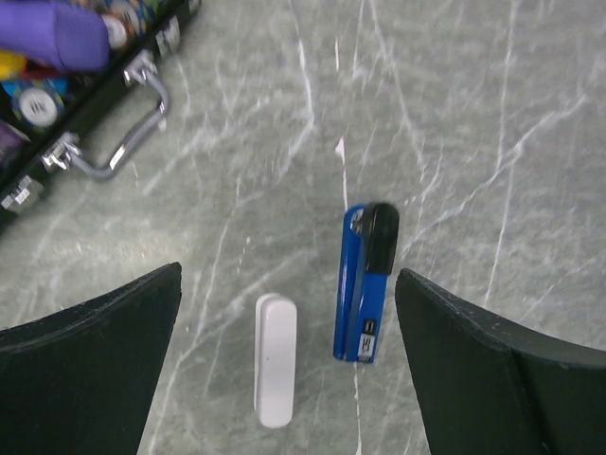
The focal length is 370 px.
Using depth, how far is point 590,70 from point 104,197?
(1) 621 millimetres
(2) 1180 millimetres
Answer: 1
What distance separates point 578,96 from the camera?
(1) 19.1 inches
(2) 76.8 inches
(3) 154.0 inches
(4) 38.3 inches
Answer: 1
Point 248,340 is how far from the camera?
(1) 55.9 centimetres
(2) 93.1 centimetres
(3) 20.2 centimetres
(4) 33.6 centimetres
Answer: 4
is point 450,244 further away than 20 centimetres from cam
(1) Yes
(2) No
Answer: 1
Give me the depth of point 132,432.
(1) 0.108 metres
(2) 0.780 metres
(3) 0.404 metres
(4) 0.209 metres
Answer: 1
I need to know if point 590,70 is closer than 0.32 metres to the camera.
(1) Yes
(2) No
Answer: 2
